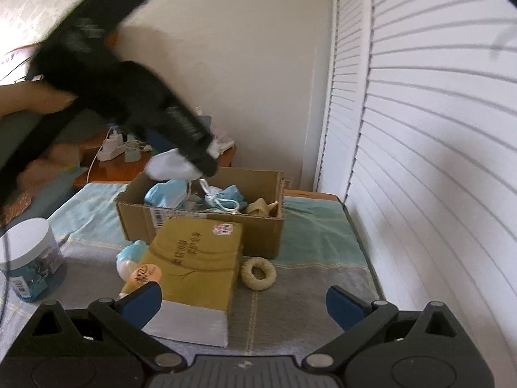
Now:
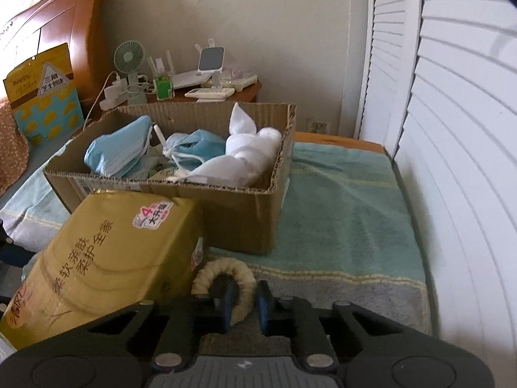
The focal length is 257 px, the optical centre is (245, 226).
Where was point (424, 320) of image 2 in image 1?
[370, 285]
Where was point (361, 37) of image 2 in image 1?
[320, 107]
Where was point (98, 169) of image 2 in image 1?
[160, 205]
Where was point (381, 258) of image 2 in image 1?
[340, 256]
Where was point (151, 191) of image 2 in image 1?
[214, 218]
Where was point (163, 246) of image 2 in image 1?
[236, 242]
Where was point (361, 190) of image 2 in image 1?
[324, 223]
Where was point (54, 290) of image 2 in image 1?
[175, 264]
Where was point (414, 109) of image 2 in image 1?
[357, 170]
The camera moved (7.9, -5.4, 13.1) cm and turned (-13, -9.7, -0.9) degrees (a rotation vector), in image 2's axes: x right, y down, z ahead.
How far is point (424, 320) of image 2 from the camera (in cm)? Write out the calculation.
Same point in image 1: (370, 285)
Lens distortion: too large to triangulate
Depth by eye ≈ 13.7 cm
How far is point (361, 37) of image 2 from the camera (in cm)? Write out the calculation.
Same point in image 1: (320, 107)
Lens distortion: too large to triangulate
Depth by eye ≈ 54.9 cm
